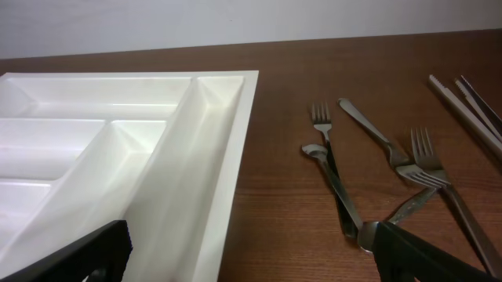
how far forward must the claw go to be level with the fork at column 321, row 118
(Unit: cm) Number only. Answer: 26.3
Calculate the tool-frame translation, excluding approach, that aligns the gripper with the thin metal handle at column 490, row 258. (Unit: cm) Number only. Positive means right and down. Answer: 19.7, 10.3
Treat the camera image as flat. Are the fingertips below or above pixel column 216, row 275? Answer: above
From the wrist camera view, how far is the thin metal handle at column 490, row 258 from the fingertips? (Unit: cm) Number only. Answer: 23.6
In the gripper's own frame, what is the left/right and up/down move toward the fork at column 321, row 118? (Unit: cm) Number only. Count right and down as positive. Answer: 10.0, 4.9
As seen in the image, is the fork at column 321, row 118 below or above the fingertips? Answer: above
